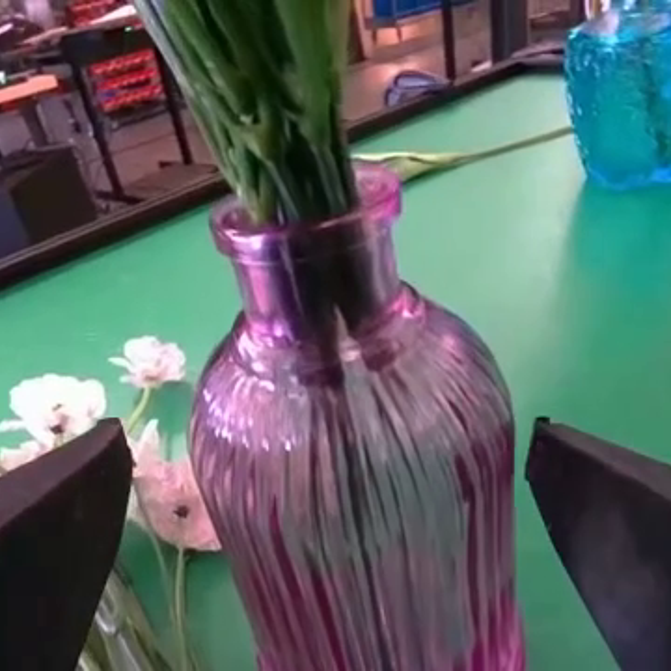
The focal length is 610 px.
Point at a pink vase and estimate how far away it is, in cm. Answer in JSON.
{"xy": [353, 410], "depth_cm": 9.2}
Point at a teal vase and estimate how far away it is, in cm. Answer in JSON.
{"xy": [645, 53], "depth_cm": 33.4}
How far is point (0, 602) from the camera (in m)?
0.07
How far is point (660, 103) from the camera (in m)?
0.34
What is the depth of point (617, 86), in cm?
34.7
